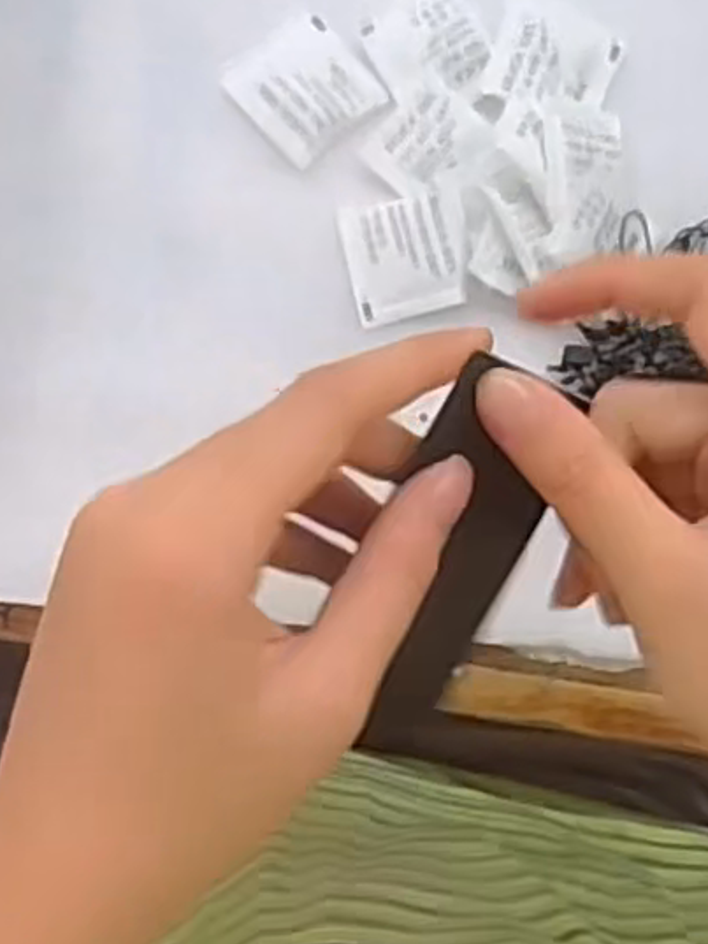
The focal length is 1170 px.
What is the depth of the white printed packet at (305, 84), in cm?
39.4
